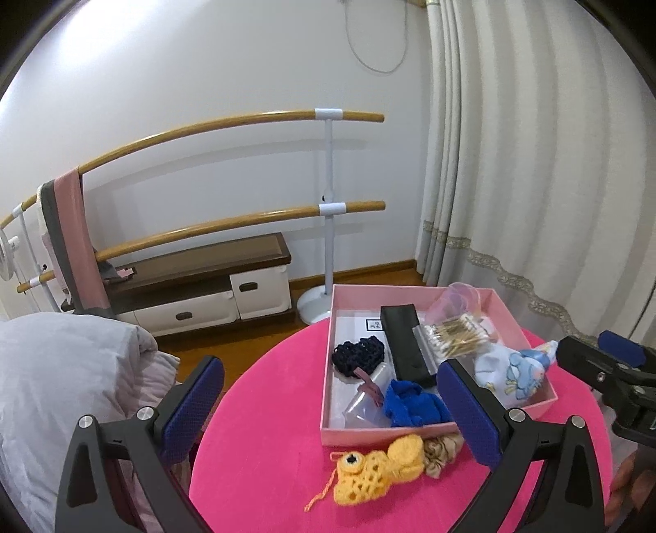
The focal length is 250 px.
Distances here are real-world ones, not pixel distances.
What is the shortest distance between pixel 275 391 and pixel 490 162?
1401 millimetres

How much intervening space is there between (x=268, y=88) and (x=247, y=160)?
16.37 inches

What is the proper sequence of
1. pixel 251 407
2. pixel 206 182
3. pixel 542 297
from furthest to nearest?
1. pixel 206 182
2. pixel 542 297
3. pixel 251 407

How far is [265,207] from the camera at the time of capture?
144.3 cm

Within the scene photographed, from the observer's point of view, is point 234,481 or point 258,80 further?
point 258,80

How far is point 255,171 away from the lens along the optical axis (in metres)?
1.315

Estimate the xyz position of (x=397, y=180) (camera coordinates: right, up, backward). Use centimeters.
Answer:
(45.8, 64.6, -157.7)

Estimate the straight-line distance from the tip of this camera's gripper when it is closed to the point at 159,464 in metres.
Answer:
0.098

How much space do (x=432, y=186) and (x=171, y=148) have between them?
64.09 inches

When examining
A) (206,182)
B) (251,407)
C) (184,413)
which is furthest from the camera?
(206,182)

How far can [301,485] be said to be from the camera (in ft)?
0.645

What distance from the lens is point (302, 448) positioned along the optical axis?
234mm

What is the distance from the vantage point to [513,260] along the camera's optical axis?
109.0cm

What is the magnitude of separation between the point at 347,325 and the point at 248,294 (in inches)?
41.32

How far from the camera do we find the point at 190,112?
101.7cm

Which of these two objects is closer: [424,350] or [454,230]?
[424,350]

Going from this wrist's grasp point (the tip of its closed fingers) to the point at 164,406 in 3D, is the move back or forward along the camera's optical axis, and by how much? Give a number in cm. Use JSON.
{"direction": "back", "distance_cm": 6.5}

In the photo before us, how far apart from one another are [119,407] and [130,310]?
107.2cm

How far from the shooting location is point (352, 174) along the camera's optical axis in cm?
148.6

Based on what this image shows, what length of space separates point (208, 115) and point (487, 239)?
1.637 m

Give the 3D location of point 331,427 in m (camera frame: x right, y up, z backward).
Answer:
(0.005, -0.161, -0.254)

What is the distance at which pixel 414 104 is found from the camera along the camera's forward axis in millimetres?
1308

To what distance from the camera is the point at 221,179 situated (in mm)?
1279

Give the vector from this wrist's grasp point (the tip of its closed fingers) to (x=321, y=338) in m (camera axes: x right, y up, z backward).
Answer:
(-0.008, -0.052, -0.254)

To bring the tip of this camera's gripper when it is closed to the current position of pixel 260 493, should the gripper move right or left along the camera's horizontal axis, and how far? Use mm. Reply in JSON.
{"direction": "left", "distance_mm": 64}

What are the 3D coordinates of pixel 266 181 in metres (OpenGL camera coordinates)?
(-0.336, 0.552, -1.364)
